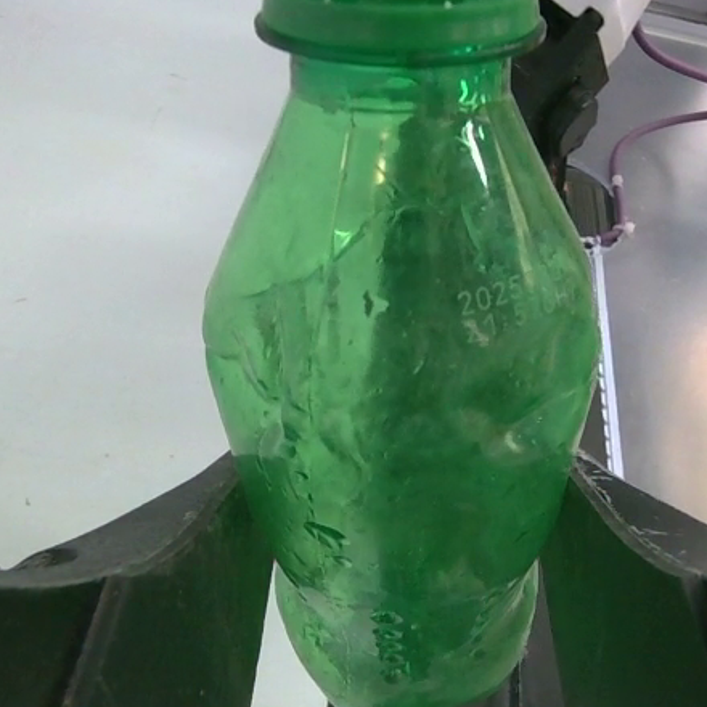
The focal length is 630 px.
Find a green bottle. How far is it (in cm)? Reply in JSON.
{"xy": [402, 325], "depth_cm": 8.1}
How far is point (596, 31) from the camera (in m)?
0.333
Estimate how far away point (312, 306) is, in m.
0.083
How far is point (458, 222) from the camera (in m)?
0.080
